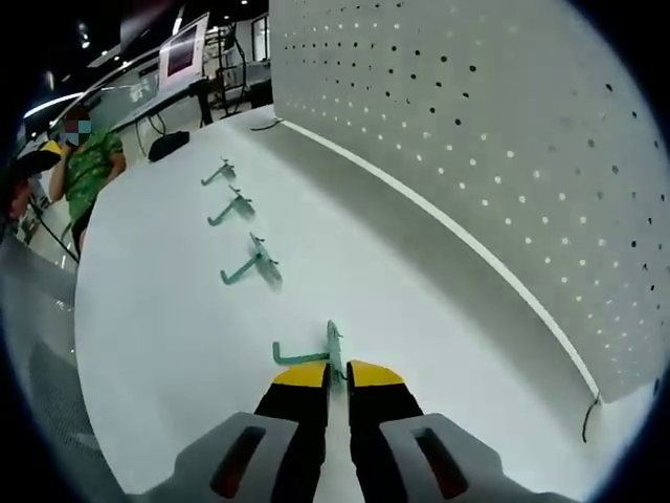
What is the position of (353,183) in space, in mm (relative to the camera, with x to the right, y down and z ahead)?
(16, -84, 235)

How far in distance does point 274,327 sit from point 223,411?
0.070 meters

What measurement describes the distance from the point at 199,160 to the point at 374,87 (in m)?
0.275

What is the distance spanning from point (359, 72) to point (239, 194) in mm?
181

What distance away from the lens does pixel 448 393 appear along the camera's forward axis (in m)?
0.114

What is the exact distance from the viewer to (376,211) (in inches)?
8.26

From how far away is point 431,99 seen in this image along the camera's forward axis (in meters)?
0.139

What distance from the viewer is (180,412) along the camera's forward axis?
0.094 metres

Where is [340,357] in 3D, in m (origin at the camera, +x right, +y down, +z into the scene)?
(0.001, 0.061, 0.128)

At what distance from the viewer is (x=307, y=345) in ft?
0.438

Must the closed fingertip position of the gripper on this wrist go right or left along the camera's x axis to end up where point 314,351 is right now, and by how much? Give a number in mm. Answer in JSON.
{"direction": "left", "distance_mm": 26}

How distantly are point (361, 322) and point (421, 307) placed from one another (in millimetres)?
46

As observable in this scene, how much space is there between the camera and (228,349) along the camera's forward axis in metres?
0.127

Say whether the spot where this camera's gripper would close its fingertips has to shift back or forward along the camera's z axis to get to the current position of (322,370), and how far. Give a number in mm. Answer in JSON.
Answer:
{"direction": "back", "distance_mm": 37}

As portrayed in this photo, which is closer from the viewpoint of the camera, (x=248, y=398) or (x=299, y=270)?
(x=248, y=398)

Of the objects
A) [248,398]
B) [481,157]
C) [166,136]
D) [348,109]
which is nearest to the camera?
[248,398]

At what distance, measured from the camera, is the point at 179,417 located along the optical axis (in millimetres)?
91

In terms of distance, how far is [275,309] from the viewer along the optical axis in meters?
0.147

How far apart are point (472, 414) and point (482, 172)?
185 millimetres

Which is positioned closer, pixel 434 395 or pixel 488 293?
pixel 434 395

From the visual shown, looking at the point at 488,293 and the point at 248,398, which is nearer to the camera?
the point at 248,398

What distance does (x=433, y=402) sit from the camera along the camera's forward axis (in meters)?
0.111

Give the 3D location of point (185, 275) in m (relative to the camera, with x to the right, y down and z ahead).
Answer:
(-0.131, 0.013, 0.157)

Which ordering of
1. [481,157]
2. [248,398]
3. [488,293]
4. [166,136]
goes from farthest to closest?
[166,136] → [488,293] → [481,157] → [248,398]

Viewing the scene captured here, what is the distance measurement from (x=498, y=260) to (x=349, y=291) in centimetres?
15.4

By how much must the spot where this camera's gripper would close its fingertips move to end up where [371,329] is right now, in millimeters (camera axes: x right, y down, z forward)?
(11, -9, 14)

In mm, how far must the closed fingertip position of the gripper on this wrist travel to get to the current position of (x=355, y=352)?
6
